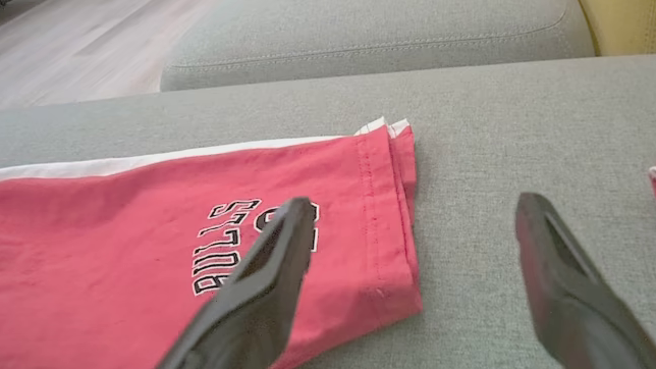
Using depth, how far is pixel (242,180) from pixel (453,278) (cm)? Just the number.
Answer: 13.2
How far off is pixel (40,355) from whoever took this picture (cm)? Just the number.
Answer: 22.1
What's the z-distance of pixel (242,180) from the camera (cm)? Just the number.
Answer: 29.3
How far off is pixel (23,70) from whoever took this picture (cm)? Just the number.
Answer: 192.1
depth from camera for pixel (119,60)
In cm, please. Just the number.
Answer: 177.5
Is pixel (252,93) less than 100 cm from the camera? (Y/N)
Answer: Y.
